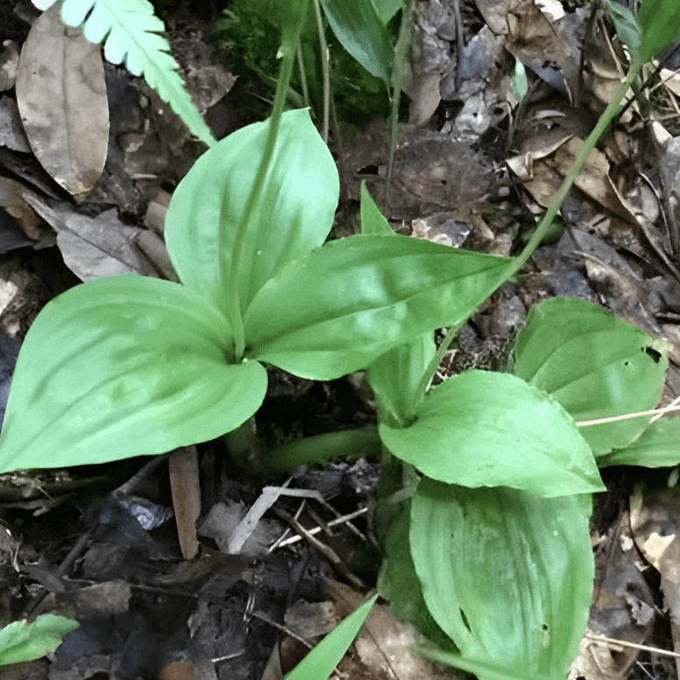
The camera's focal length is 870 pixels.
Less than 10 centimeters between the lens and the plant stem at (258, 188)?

no

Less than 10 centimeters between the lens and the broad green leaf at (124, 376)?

no

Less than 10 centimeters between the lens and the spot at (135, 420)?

no

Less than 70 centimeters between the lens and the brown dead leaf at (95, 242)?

yes

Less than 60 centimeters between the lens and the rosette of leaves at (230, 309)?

yes

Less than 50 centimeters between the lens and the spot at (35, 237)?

yes

